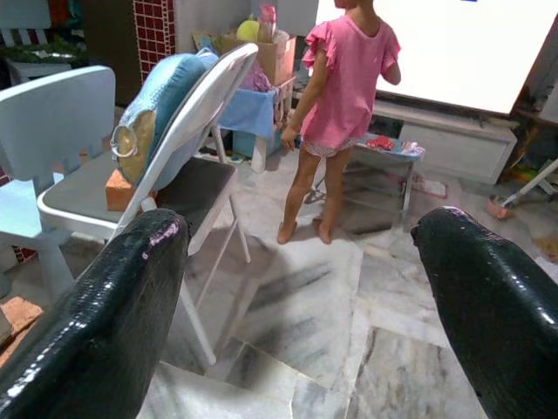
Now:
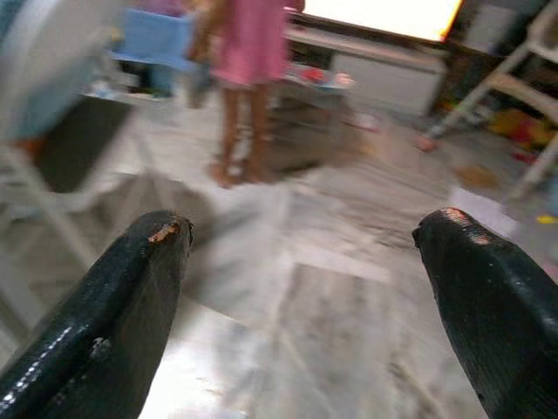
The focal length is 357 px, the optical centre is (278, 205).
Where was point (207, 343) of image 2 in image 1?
[285, 401]
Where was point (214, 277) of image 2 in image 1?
[290, 333]
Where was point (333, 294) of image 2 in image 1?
[413, 363]
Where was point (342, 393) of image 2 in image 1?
out of view
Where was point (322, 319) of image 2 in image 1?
[402, 388]
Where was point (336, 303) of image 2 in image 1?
[417, 373]
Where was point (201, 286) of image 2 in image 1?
[279, 341]
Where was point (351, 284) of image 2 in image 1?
[433, 354]
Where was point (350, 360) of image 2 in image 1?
out of view
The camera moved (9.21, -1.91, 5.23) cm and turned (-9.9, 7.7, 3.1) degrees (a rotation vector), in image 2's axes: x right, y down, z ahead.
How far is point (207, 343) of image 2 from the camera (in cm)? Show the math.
In image 1: (285, 401)
Lens distortion: small
Without the rotation = (285, 401) rotated by (9.9, -7.7, -3.1) degrees = (246, 328)
Parallax in x = 246 - 207 = 39 px
Pixels from centre = 246 - 278 = -32 px
Depth = (focal length * move right - pixels from centre * move ahead) / parallax = (357 * 9.21 - (-32) * 5.23) / 39 = (3287.97 - (-167.36)) / 39 = 3455.33 / 39 = 88.6 cm
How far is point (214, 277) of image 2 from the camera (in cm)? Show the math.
In image 1: (290, 333)
Lens distortion: small
Without the rotation = (290, 333) rotated by (9.9, -7.7, -3.1) degrees = (247, 268)
Parallax in x = 247 - 214 = 33 px
Pixels from centre = 247 - 278 = -31 px
Depth = (focal length * move right - pixels from centre * move ahead) / parallax = (357 * 9.21 - (-31) * 5.23) / 33 = (3287.97 - (-162.13)) / 33 = 3450.1 / 33 = 104.5 cm
